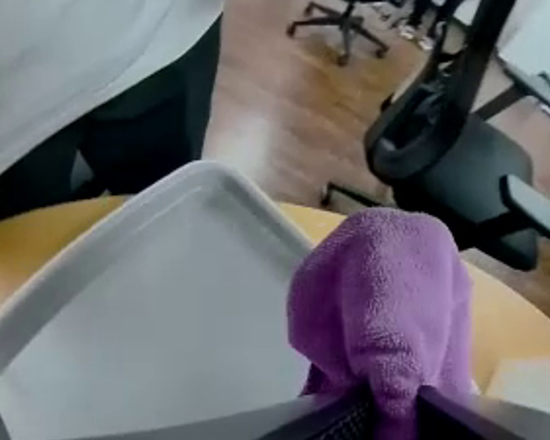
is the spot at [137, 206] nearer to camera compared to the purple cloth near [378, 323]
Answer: nope
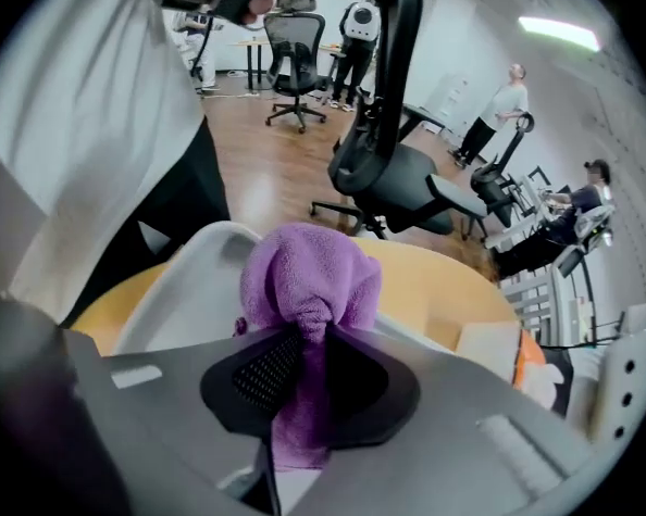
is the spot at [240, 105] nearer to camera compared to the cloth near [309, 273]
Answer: nope
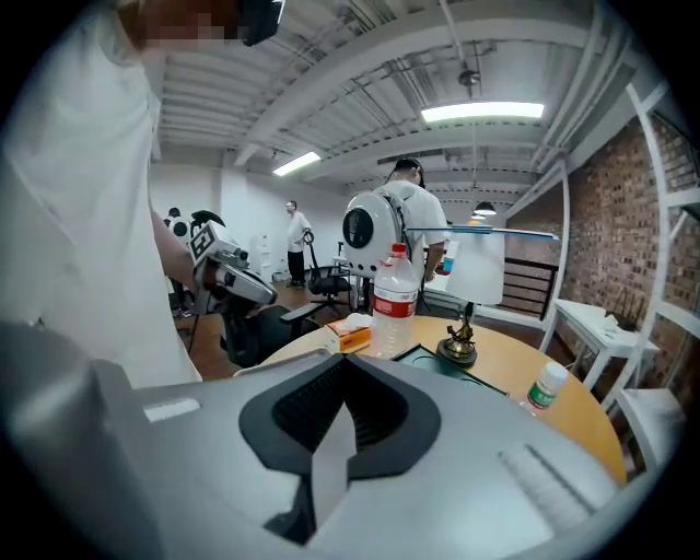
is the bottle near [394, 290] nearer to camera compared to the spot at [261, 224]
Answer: yep
